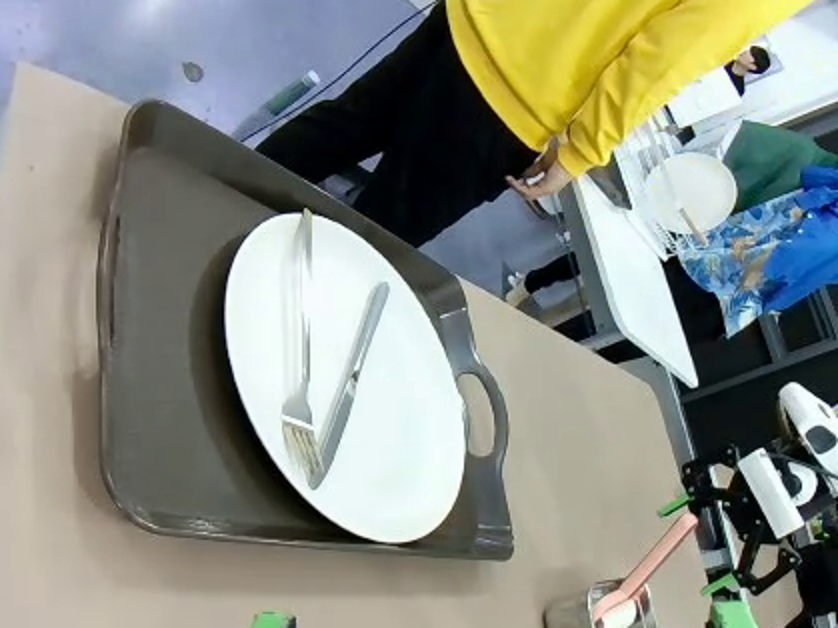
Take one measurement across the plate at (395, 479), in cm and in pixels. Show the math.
Physical size ≈ 25.1 cm
Edge pixels: (271, 218), (416, 539)
Size in pixels = √((416 - 271)² + (539 - 218)²) = 352 px
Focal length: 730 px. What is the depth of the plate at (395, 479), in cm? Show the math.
Depth = focal length · physical size / size in pixels = 730 · 25.1 / 352 = 52.1 cm
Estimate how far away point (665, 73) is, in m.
0.928
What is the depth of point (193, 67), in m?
1.793
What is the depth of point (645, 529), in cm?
102.9
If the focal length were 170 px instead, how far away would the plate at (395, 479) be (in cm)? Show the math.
Depth = focal length · physical size / size in pixels = 170 · 25.1 / 352 = 12.1 cm
